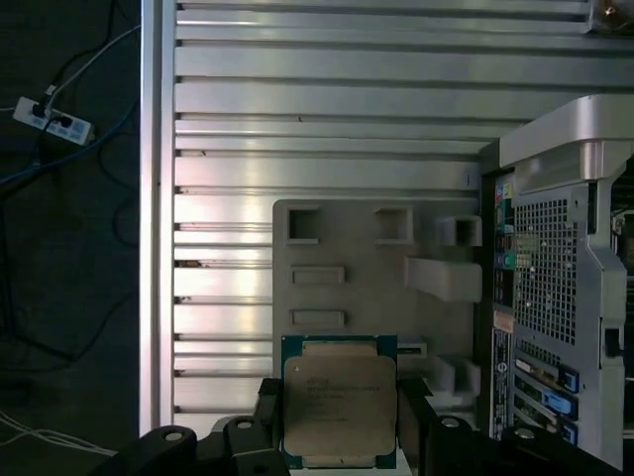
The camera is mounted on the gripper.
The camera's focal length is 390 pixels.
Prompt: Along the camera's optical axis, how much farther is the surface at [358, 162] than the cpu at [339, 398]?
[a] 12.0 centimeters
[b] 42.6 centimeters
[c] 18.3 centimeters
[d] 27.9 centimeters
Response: d

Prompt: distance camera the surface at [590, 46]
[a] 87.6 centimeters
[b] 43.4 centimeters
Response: b

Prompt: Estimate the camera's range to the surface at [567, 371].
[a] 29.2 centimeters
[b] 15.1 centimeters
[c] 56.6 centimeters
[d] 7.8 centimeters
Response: a

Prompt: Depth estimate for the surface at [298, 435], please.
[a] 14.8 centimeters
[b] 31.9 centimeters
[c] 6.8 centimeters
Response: a

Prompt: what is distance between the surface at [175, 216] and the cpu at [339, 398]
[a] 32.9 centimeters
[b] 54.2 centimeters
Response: a

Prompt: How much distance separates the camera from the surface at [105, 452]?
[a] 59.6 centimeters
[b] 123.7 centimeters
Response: b

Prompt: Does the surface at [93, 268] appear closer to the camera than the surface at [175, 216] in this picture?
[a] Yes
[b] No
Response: b

